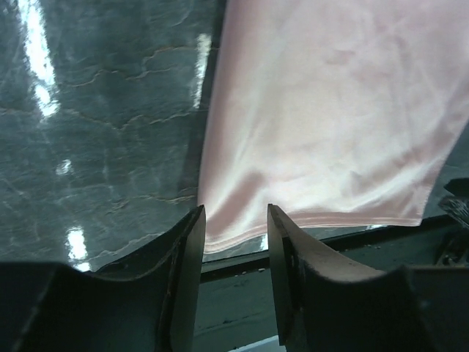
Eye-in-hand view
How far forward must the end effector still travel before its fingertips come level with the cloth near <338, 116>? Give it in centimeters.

8.6 centimeters in the pointing direction.

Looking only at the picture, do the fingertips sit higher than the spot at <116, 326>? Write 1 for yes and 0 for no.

1.

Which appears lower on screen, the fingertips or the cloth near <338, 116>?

In the 2D image, the fingertips appear lower than the cloth near <338, 116>.

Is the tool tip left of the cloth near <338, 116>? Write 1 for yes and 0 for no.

1

